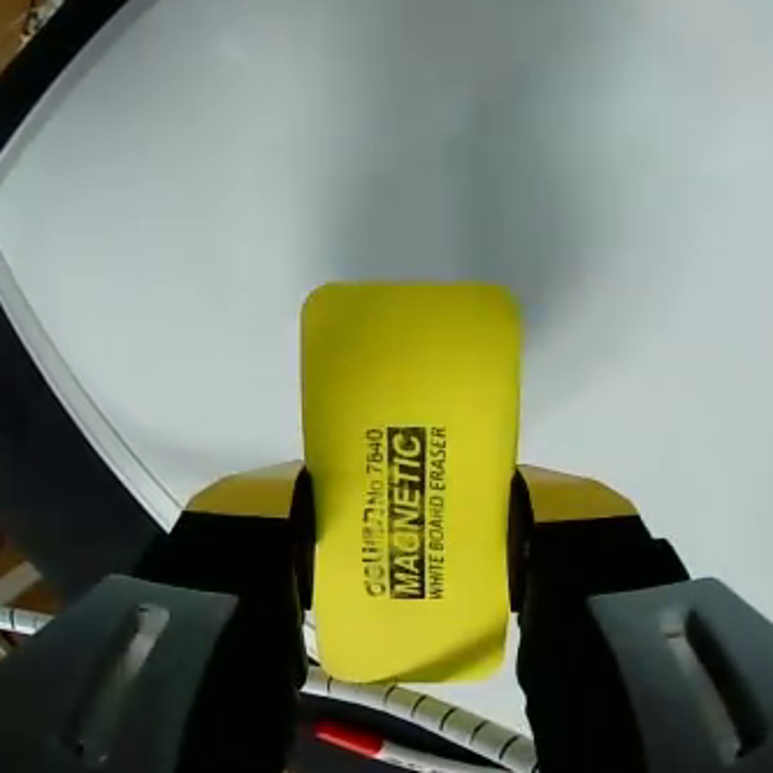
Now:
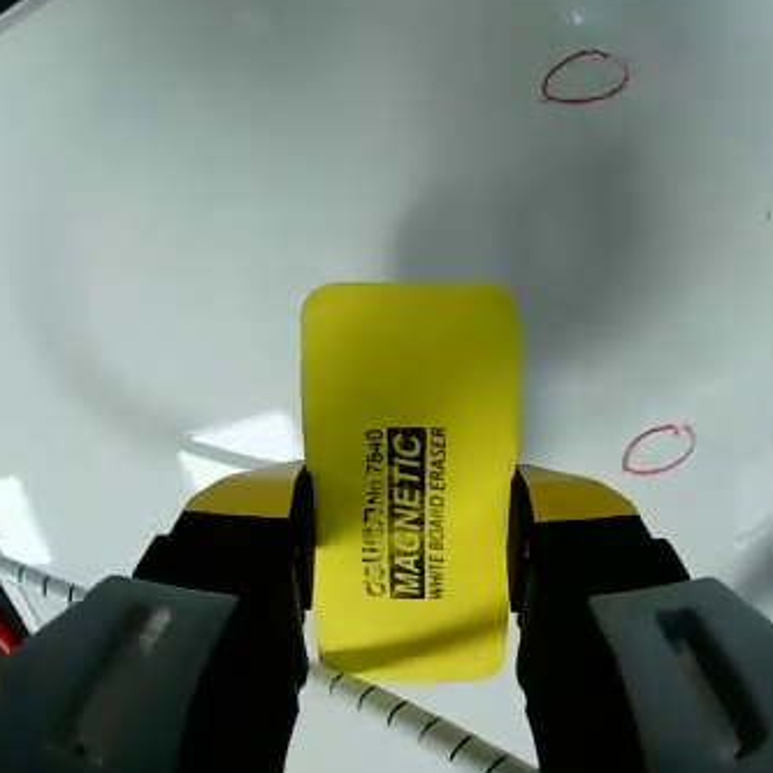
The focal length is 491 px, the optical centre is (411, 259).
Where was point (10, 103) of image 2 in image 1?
[141, 137]
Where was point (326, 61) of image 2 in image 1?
out of view
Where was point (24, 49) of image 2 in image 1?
[128, 81]
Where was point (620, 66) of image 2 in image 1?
out of view
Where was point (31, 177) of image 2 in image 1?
[221, 192]
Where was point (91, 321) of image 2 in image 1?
hidden
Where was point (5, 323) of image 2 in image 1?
[257, 368]
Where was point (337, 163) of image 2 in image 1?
[562, 48]
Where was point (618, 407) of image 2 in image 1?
out of view
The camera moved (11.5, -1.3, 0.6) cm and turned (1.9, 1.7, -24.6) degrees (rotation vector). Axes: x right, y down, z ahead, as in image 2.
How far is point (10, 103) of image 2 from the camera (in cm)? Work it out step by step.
Same point in image 1: (141, 137)
Lens distortion: too large to triangulate
Estimated depth ~ 17.9 cm
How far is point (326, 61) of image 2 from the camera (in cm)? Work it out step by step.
Same point in image 1: out of view, so can't triangulate
Estimated depth ~ 18.4 cm
